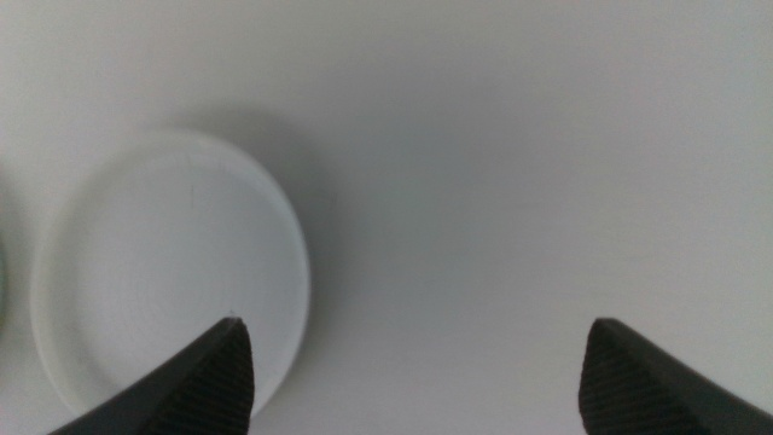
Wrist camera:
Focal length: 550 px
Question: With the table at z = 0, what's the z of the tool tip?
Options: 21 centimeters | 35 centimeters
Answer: 21 centimeters

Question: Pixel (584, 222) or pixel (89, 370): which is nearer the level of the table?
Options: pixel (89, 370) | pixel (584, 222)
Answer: pixel (584, 222)

